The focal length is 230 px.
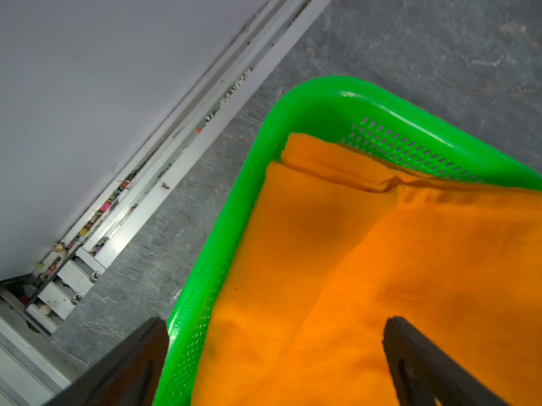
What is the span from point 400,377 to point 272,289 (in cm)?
9.4

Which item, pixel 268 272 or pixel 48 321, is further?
pixel 48 321

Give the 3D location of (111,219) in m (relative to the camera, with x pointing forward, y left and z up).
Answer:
(0.271, 0.190, -0.018)

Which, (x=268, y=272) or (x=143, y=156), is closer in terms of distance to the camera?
(x=268, y=272)

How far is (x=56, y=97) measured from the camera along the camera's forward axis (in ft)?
0.569

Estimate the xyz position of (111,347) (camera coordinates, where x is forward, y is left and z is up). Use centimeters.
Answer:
(24.2, 16.8, -14.4)

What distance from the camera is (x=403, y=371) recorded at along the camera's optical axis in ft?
0.268

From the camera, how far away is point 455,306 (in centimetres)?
18.3

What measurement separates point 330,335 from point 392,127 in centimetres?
17.1

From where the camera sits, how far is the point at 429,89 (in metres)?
0.284

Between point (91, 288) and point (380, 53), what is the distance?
0.423 metres

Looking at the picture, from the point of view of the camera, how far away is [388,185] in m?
0.177

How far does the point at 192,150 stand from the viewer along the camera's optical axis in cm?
26.9

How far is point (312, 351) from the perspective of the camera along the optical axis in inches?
7.73

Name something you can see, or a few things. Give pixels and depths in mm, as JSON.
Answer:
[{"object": "pants", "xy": [402, 264], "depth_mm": 196}]

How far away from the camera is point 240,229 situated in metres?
0.174

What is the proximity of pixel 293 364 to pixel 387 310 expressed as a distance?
0.300ft

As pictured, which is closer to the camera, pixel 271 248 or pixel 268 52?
pixel 271 248
